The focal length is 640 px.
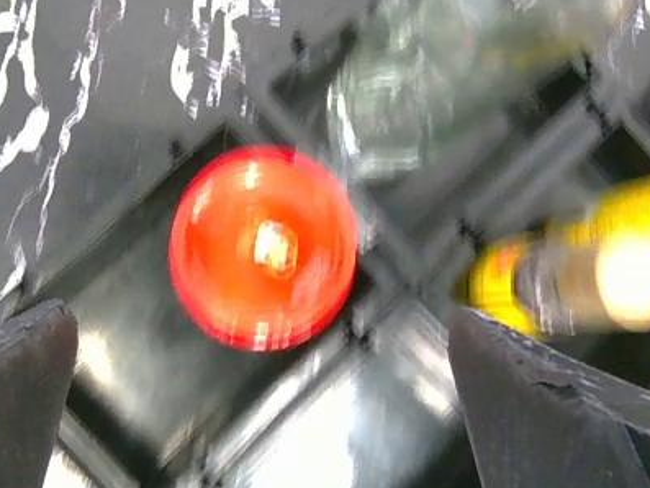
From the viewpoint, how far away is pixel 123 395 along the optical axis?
1.120ft

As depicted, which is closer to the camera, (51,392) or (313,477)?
(51,392)

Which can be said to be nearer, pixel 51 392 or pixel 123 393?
pixel 51 392

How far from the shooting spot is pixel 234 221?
21.7 centimetres

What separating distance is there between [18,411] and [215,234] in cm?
11.2

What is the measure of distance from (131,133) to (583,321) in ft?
0.822

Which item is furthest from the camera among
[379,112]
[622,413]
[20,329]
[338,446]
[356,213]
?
[338,446]

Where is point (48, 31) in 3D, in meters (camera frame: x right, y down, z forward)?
(-0.158, -0.122, 0.351)

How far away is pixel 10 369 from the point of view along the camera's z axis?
106 mm

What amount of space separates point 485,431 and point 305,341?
0.564 ft

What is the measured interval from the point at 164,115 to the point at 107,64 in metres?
0.044

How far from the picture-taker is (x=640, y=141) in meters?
0.356

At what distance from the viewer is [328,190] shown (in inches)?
8.85

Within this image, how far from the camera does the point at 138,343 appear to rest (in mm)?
345

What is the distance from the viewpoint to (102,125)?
1.156 feet

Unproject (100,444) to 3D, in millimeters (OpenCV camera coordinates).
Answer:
(-110, 98, 305)

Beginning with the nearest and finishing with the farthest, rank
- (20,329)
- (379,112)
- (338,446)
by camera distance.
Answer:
(20,329)
(379,112)
(338,446)

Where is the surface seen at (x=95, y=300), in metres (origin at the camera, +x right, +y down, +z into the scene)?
(-0.126, 0.031, 0.342)

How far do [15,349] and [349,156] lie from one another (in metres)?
0.243

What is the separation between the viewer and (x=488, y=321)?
133 mm

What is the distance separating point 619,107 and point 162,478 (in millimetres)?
282

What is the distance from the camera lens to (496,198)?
29.9cm

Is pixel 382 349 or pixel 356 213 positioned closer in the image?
pixel 356 213
